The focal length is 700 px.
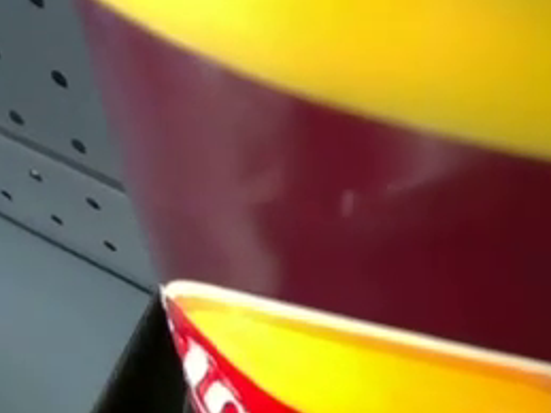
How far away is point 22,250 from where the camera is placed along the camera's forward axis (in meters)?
0.30

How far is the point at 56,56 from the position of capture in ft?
0.65

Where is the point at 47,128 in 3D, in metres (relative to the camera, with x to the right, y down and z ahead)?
(-0.072, -0.024, 0.230)

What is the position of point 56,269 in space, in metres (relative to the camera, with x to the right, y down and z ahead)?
(-0.092, 0.027, 0.297)

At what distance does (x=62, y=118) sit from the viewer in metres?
0.22

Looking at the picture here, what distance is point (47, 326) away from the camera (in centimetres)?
28.5

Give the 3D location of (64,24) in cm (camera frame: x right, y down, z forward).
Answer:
(-5.4, -4.6, 18.6)

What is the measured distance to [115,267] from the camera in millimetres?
281

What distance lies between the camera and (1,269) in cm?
30.3

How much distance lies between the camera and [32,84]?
215 mm

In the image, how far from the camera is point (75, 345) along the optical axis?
27.8 cm

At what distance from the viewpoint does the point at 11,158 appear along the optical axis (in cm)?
25.8
